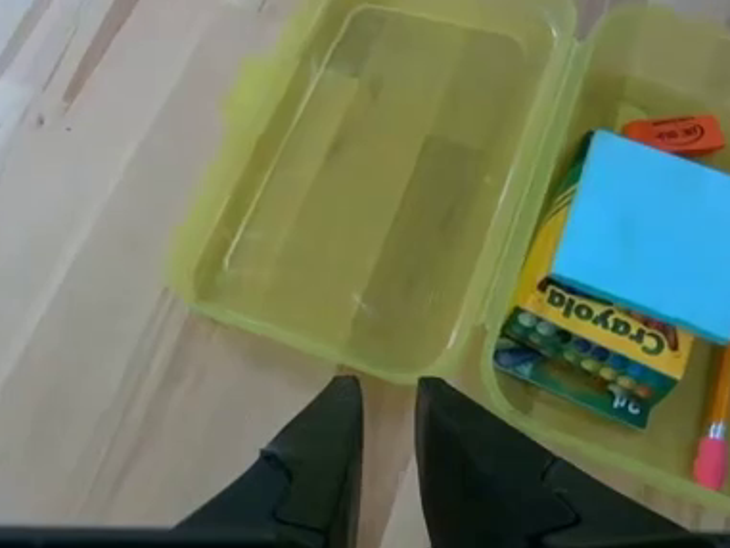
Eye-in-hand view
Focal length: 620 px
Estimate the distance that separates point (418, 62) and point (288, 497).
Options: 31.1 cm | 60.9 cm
31.1 cm
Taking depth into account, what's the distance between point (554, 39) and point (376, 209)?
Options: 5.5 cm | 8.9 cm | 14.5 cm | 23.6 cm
14.5 cm
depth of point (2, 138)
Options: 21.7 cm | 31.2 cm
31.2 cm
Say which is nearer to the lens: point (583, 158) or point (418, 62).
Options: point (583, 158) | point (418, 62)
point (583, 158)
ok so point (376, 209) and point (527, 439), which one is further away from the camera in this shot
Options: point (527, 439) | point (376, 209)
point (376, 209)
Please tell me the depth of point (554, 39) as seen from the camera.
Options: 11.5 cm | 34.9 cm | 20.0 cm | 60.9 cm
34.9 cm
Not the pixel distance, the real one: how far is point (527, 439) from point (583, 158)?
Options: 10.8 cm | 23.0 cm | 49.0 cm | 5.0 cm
23.0 cm
